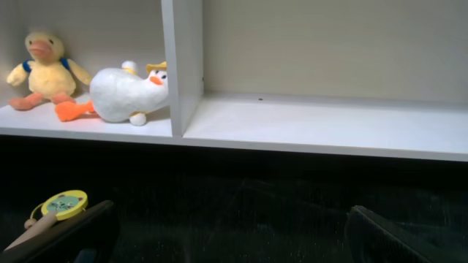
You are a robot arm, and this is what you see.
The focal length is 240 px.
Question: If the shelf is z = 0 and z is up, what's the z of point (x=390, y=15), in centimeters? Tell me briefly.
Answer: Its height is 14.0cm.

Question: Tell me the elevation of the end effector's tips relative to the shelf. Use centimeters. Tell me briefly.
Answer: I'd estimate 8.7cm.

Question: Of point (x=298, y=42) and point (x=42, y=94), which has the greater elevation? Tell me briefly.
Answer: It's point (x=298, y=42).

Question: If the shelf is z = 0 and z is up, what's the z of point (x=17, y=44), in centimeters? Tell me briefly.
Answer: Its height is 8.2cm.

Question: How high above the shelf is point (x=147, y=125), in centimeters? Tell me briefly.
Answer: It's 0.0cm up.

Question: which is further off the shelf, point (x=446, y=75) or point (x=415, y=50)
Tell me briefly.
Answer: It's point (x=415, y=50).

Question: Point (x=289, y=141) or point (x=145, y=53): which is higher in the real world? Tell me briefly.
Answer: It's point (x=145, y=53).

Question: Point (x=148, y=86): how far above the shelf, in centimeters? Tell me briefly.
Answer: Its height is 5.4cm.

